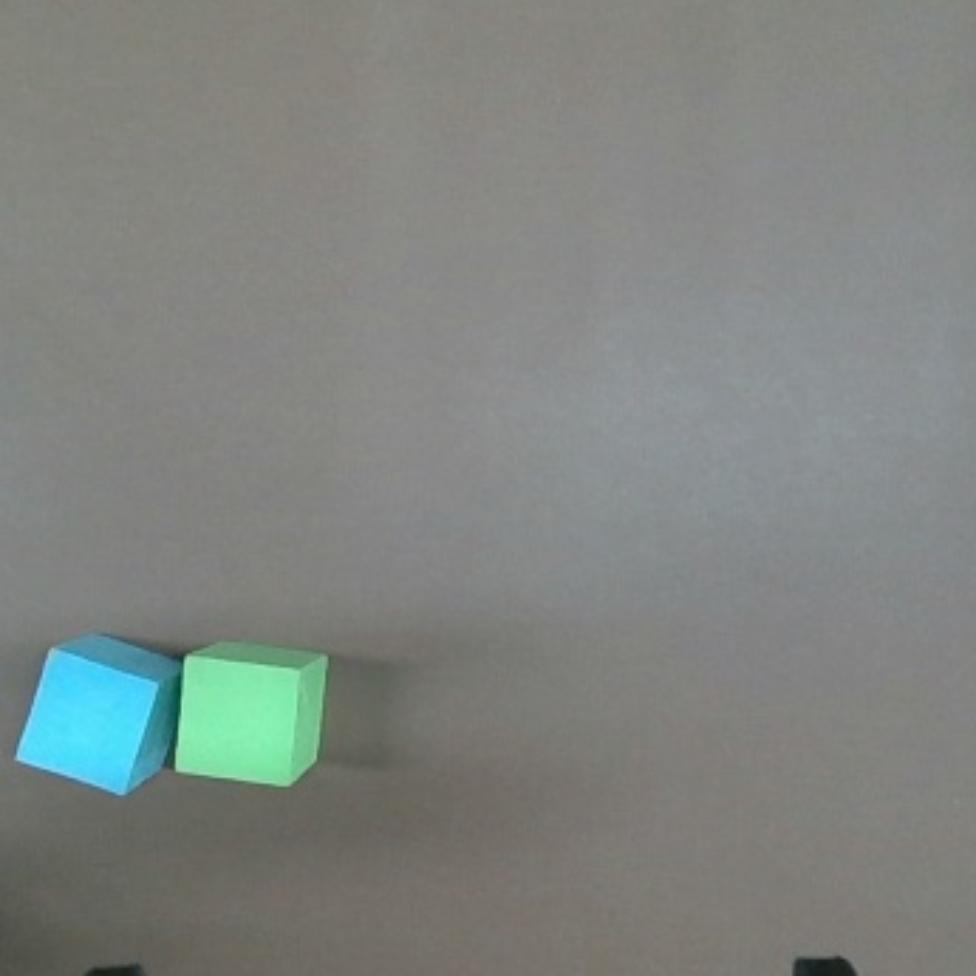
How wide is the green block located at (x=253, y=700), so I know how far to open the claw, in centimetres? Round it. That'd be about 7 cm.
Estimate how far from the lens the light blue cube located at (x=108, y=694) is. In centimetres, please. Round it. The camera is 55 cm from the light blue cube located at (x=108, y=694).
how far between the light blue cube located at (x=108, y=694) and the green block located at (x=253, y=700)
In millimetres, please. Somewhere around 73 mm.
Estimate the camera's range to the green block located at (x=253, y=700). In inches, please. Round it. It's about 22 in away.
